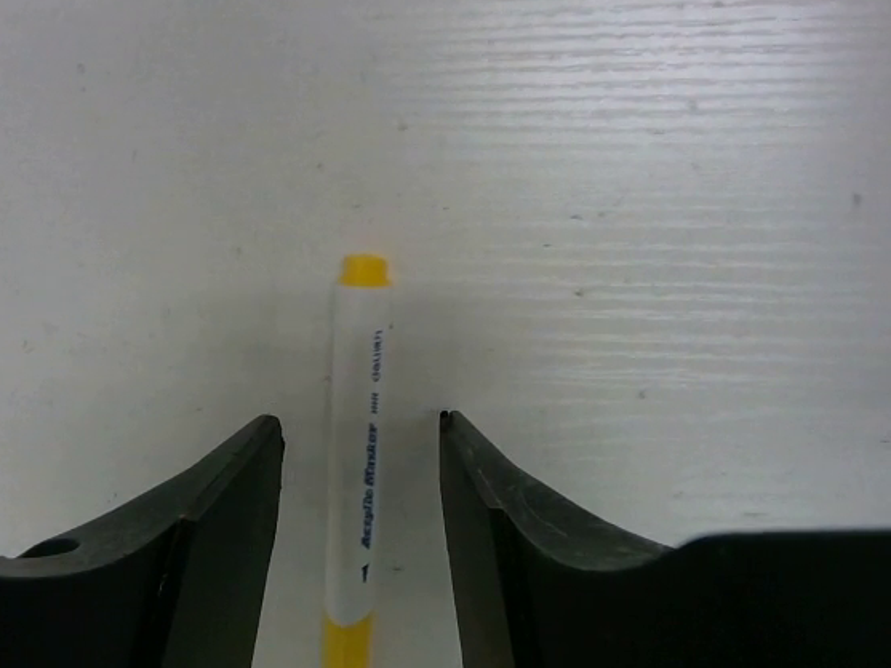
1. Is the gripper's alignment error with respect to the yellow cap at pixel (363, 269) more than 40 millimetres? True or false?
false
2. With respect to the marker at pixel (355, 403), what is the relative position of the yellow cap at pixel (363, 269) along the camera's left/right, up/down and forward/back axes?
right: 2 millimetres, up: 33 millimetres, back: 7 millimetres
